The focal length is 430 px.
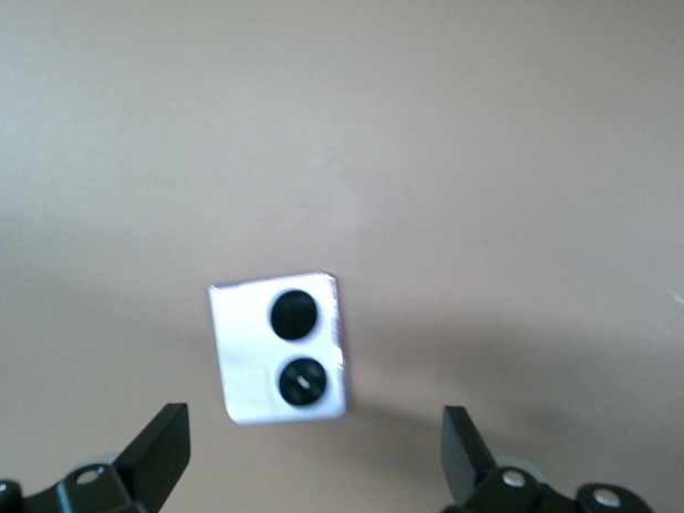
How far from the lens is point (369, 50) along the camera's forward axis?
0.869 feet

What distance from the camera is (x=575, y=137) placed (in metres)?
0.244

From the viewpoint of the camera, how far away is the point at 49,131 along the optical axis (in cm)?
30.4

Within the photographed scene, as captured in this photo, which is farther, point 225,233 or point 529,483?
point 225,233

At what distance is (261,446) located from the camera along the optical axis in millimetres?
277

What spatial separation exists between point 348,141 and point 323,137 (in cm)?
1.6

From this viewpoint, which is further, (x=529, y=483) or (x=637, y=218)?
(x=637, y=218)

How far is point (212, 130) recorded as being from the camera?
0.927 feet

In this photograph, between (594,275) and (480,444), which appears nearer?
(480,444)

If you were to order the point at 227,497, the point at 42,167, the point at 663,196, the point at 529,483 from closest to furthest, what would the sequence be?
the point at 529,483, the point at 663,196, the point at 227,497, the point at 42,167

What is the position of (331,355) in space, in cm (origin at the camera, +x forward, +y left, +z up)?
(26.4, 0.6, -6.1)

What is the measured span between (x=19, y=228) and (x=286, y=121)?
0.208m

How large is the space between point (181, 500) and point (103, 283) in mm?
156

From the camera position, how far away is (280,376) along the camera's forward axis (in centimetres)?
27.0

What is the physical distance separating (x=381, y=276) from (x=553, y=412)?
0.127m

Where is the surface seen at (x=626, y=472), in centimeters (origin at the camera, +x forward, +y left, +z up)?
(24.0, -16.2, -12.3)

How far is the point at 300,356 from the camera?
10.55 inches

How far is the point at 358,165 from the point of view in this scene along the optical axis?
0.266m

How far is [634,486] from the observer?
0.785 feet

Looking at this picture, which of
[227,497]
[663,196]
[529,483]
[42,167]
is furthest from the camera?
[42,167]

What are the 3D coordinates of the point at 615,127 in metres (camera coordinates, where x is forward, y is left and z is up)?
(0.241, -0.155, 0.073)

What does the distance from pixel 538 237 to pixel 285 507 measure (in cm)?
23.0
